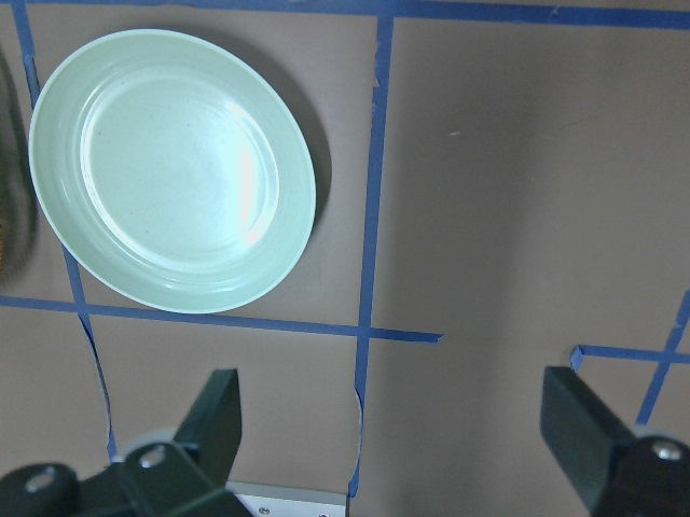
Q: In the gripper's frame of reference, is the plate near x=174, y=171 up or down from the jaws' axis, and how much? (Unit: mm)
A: 57 millimetres up
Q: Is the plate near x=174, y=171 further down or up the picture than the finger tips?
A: up
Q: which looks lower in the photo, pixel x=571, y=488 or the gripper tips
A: pixel x=571, y=488
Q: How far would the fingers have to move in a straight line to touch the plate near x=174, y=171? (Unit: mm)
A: 262 millimetres
